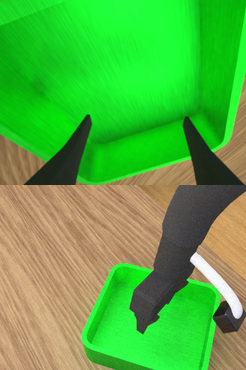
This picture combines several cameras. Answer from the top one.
Tell me how far into the scene pixel (x=143, y=107) sits, measured from the camera. [inches] Number only. -> 7.3
Tell me how far into the scene the bin @ (x=120, y=62) sits, measured from the camera. [inches] Number only. -> 5.6
Tell me how far into the scene pixel (x=186, y=51) sits, measured from the camera. [inches] Number only. -> 5.5
Tell me how far into the scene pixel (x=19, y=21) sits, measured from the camera. [inches] Number only. -> 4.6
Tell me how far into the scene pixel (x=116, y=29) sits, measured from the camera. [inches] Number only. -> 4.8
